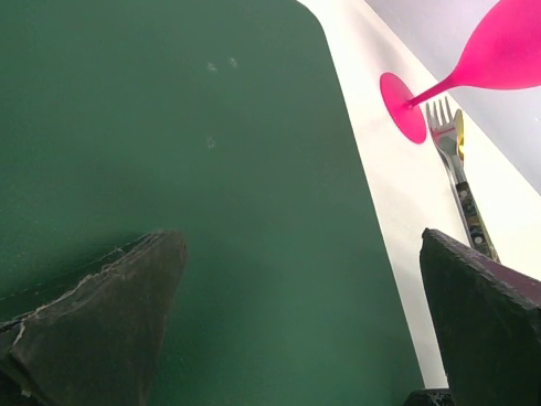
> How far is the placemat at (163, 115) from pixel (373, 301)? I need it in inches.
Approximately 6.0 in
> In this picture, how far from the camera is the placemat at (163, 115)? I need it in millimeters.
Approximately 189 mm
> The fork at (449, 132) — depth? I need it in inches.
Approximately 16.3 in
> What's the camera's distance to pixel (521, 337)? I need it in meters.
Approximately 0.078 m
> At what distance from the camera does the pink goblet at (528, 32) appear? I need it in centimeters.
Approximately 29.2 cm
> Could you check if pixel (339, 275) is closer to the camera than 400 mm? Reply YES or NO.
YES
